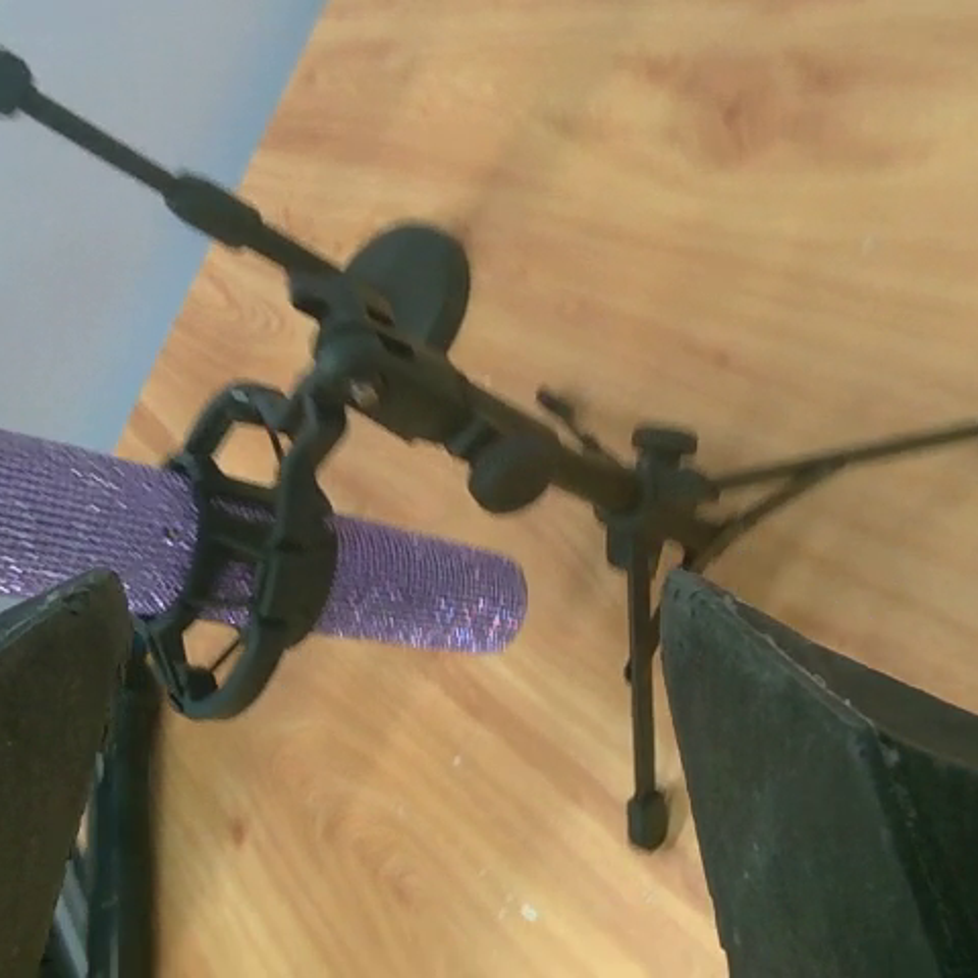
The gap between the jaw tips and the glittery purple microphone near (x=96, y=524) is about 3.9 inches.
